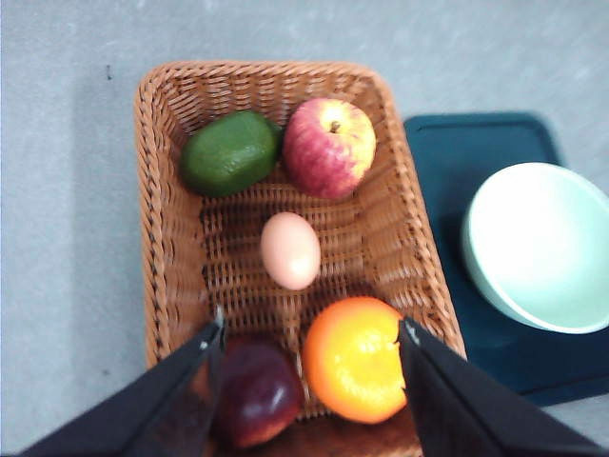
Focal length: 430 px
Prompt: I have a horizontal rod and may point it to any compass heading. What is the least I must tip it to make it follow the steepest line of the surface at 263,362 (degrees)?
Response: 15 degrees

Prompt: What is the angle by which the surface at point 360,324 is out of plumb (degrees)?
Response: 73 degrees

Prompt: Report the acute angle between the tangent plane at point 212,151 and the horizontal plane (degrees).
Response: 21 degrees

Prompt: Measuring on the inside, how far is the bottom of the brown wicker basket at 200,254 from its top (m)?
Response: 0.05 metres

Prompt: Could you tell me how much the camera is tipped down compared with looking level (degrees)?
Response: 68 degrees

